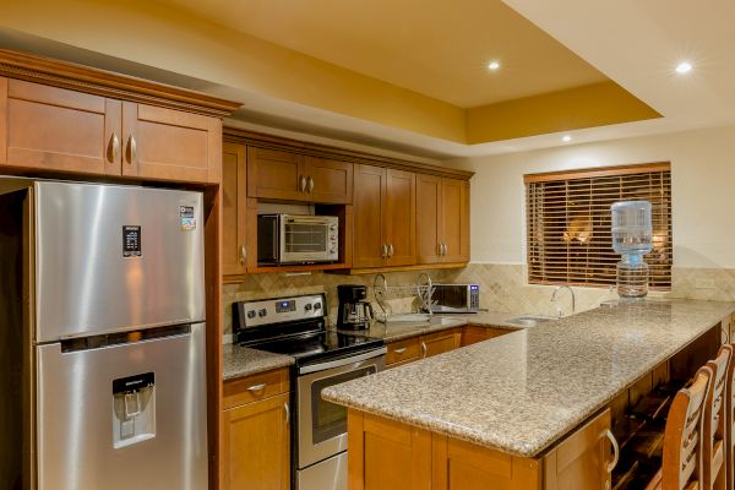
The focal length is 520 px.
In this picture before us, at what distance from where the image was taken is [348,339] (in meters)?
3.32

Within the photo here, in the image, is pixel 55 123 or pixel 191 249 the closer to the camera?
pixel 55 123

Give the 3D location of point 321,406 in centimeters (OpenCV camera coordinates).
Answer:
(-26, 92, 296)

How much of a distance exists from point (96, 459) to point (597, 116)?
3.47 metres

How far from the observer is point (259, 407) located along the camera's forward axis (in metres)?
2.67

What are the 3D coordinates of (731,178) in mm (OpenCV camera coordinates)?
(2468, -452, 3525)

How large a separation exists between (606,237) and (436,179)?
1428 mm

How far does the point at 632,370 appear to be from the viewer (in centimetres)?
179

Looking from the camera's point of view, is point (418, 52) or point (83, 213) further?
point (418, 52)

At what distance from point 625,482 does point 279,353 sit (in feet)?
5.84

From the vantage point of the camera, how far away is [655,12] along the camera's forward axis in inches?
71.9

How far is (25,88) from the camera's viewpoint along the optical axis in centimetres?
186

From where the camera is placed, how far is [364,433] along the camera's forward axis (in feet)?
5.28

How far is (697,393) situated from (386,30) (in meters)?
2.06

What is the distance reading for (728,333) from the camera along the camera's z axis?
11.2 ft

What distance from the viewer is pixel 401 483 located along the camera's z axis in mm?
1543

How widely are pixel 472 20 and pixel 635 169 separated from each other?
2.14m

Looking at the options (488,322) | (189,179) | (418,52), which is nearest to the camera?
(189,179)

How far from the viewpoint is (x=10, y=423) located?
1.96 m

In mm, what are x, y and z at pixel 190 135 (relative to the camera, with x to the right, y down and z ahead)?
(-788, -488, 2316)

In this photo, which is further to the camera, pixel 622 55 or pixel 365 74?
pixel 365 74

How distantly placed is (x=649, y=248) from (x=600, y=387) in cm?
258

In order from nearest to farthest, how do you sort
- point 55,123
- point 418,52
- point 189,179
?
point 55,123
point 189,179
point 418,52
